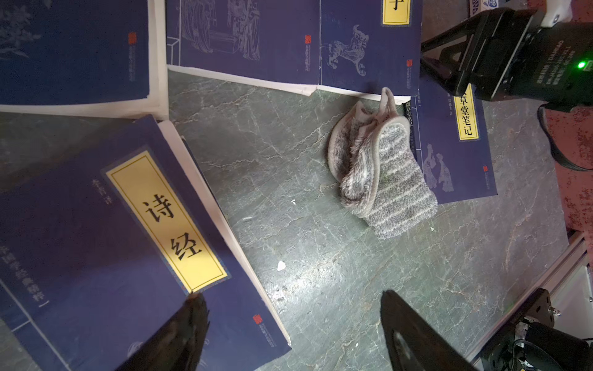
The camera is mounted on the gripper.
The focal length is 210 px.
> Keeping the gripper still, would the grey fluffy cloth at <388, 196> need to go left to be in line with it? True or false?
True.
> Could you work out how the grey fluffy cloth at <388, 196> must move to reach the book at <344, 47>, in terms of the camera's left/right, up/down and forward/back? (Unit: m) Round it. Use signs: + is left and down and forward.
0.04, -0.15, 0.02
